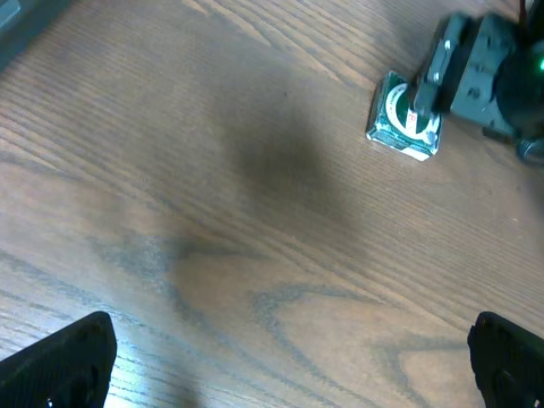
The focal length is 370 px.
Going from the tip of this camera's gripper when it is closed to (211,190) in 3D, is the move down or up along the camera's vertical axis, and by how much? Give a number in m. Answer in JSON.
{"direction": "up", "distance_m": 0.044}

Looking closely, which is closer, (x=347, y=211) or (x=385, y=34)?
(x=347, y=211)

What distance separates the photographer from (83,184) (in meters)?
0.27

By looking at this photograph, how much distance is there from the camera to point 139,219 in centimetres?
27.1

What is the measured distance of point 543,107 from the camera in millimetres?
179

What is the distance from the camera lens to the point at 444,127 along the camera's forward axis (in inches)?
14.13

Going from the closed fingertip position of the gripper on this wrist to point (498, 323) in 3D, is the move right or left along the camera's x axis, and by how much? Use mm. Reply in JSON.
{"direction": "right", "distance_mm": 48}

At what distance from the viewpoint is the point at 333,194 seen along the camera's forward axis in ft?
1.02

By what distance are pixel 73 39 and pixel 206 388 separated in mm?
279

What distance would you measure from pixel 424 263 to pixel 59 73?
13.07 inches

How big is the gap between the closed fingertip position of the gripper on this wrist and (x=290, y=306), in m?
0.19

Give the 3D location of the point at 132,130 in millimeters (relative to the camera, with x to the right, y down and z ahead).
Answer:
(-106, -55, 284)

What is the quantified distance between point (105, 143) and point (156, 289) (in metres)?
0.11

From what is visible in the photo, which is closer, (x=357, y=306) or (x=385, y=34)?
(x=357, y=306)

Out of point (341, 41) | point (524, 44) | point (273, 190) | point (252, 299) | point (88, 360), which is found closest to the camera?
point (88, 360)

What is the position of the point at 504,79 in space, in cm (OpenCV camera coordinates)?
(13.8, -7.4, 21.0)

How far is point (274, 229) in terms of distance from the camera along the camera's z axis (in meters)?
0.29

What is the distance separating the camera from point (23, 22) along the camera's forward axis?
0.852ft

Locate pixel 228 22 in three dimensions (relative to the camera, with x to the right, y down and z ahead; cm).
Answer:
(-3.8, -16.1, 32.7)

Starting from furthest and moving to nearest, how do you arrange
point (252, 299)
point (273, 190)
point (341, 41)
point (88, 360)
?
point (341, 41) > point (273, 190) > point (252, 299) > point (88, 360)

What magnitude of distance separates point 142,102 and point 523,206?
372mm

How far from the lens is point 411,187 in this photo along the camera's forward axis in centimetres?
33.3

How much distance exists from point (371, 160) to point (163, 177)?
17.8cm

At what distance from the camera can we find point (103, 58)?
0.960 ft

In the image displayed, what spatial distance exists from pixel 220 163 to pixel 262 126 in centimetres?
4.9

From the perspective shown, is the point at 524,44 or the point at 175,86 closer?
the point at 524,44

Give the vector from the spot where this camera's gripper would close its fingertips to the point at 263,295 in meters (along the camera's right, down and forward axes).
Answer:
(-0.010, 0.035, 0.184)
